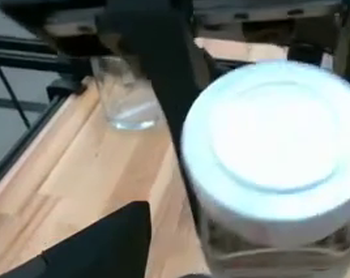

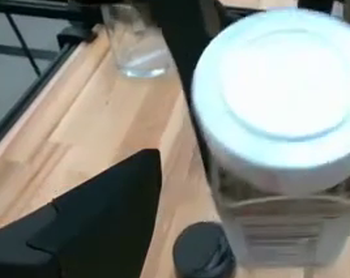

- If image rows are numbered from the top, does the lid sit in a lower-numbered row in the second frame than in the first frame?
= yes
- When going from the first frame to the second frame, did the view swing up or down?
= down
